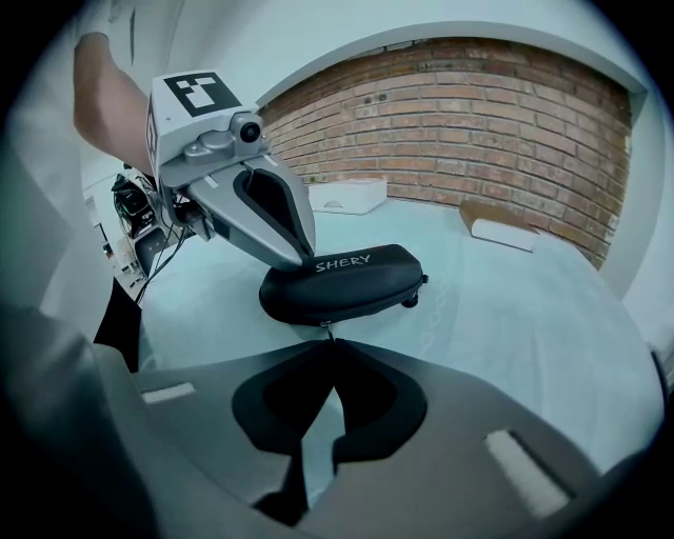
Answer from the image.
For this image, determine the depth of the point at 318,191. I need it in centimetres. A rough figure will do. 49 centimetres
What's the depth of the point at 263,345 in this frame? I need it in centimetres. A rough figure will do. 14 centimetres
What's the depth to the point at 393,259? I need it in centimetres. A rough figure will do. 15 centimetres
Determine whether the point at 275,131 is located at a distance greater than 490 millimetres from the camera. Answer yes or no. yes
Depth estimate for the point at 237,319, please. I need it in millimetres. 165 millimetres
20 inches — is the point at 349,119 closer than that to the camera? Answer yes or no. no
